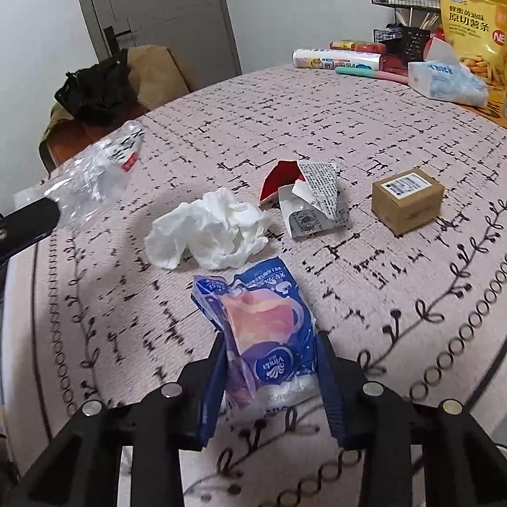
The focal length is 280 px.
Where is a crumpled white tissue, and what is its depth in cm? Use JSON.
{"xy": [210, 232], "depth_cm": 16.0}
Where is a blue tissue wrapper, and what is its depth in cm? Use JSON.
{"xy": [266, 342], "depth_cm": 11.3}
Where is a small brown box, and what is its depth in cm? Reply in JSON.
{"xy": [407, 199], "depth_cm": 15.6}
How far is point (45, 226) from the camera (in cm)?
11.0
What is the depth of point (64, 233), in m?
0.249
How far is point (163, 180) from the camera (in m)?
0.267
